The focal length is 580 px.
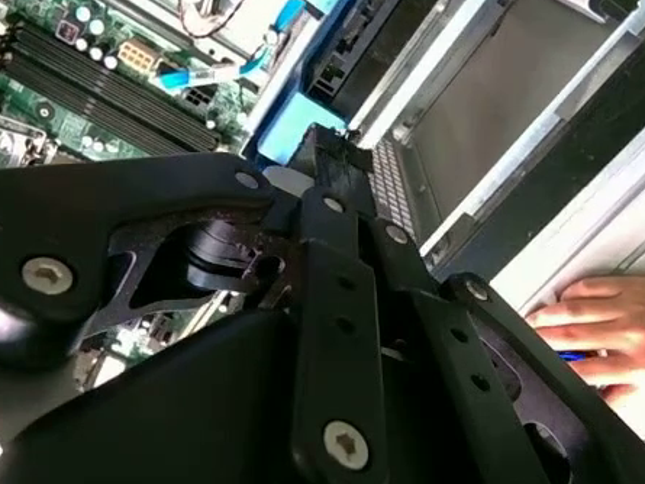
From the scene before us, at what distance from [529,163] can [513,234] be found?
0.085 feet

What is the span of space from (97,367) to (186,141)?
203 millimetres

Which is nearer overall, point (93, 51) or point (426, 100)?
point (93, 51)

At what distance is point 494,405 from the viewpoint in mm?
84

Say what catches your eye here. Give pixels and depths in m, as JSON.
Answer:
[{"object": "disk", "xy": [380, 21], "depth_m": 0.183}]

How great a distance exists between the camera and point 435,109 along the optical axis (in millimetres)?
343

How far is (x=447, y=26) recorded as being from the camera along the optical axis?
18.4cm

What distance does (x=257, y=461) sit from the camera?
67 millimetres

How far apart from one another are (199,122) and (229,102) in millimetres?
23

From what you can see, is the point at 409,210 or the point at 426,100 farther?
the point at 426,100

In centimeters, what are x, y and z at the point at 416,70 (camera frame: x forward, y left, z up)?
(19.2, -3.2, 5.8)

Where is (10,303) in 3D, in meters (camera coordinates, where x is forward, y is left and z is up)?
(0.064, 0.035, -0.007)

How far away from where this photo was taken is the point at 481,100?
283 millimetres

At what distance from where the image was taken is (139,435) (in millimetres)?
62

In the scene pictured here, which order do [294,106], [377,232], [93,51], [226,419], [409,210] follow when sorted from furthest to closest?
1. [93,51]
2. [409,210]
3. [294,106]
4. [377,232]
5. [226,419]

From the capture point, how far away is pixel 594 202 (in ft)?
1.30

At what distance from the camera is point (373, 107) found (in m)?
0.20

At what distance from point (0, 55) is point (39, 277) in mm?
308
